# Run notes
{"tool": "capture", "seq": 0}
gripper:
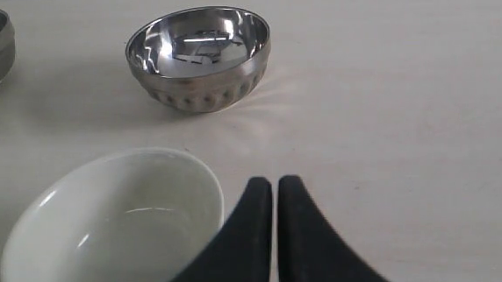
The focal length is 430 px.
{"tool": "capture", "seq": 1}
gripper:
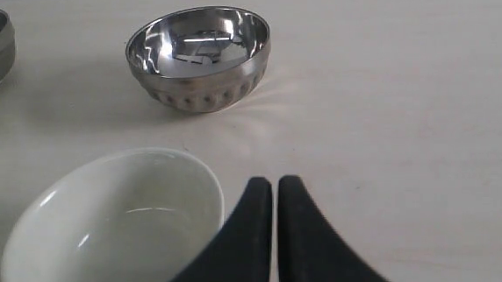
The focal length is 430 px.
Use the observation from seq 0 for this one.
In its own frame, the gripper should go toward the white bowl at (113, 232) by 11.4 cm to the left and 13.0 cm down.
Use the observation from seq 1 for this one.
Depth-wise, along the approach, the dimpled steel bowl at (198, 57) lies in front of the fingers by 32.6 cm.
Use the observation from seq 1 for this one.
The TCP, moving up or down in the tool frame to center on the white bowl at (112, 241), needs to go 13.3 cm down.
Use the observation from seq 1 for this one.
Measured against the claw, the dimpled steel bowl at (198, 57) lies left.
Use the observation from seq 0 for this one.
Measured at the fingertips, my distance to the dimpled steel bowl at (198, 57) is 33.8 cm.
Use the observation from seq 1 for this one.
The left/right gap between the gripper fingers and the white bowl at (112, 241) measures 11.4 cm to the left.
